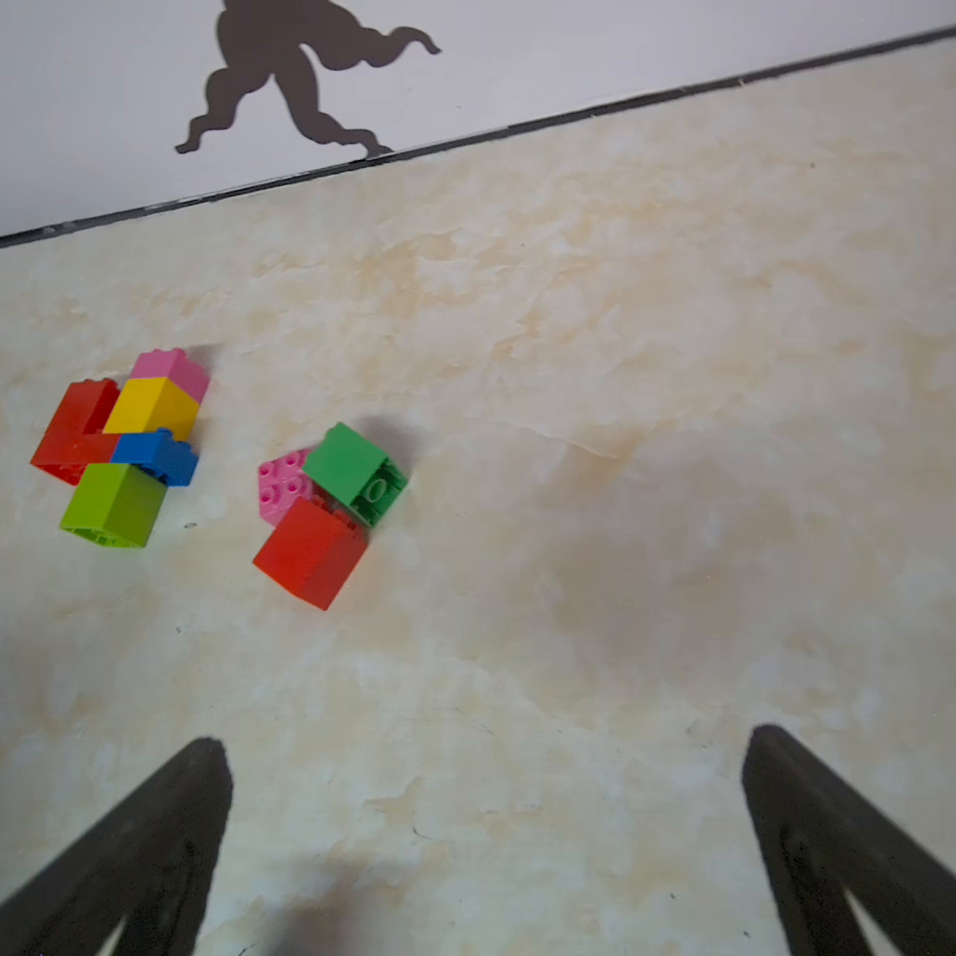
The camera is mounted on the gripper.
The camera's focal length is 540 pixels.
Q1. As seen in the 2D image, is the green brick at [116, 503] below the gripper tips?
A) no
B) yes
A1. A)

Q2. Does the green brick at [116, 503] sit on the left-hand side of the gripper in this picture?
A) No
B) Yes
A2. B)

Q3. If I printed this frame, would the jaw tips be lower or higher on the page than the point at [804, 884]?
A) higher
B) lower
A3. A)

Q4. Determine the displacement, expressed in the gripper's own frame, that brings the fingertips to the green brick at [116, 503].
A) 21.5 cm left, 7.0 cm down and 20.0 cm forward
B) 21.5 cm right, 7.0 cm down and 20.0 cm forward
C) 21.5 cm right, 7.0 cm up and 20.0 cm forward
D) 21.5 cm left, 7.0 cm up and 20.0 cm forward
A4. A)

